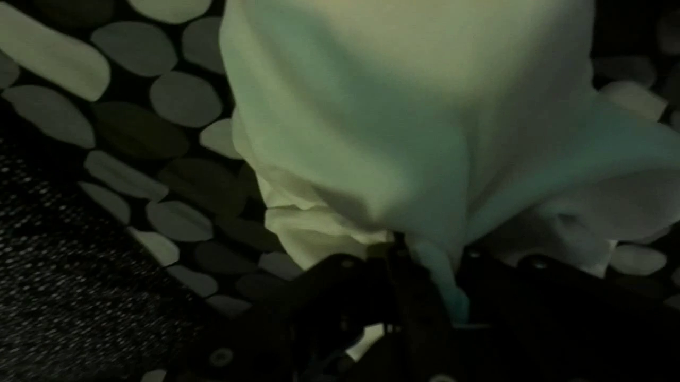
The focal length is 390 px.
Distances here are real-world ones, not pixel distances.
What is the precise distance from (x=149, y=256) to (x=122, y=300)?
6.0 cm

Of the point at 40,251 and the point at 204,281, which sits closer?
the point at 40,251

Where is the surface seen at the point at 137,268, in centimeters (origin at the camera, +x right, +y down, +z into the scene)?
(-26.3, 9.7, 50.0)

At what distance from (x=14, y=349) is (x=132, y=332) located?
0.406ft

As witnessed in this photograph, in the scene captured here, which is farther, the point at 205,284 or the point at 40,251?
the point at 205,284

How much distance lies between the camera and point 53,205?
0.416 m

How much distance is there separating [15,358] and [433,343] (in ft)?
1.988

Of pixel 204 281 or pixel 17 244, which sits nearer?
pixel 17 244

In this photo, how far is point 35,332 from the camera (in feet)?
1.516

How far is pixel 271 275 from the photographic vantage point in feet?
1.723

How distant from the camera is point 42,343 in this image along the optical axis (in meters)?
0.476

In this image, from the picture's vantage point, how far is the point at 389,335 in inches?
3.68

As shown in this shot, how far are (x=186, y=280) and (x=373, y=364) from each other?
0.542 meters

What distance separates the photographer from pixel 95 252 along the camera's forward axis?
0.451 meters

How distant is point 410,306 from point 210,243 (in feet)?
1.464

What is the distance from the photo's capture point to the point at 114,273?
47.4cm

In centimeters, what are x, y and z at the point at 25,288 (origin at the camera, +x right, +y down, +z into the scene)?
(-34.1, 10.4, 42.0)

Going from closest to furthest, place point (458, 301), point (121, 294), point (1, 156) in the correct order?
point (458, 301), point (1, 156), point (121, 294)

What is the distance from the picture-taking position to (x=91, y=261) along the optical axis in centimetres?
44.8

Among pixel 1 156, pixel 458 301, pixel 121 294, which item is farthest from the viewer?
pixel 121 294

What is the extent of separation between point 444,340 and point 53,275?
0.485 meters

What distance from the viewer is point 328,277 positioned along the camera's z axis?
0.368 feet

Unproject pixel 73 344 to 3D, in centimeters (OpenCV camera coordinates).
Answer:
(-34.3, 19.4, 49.7)
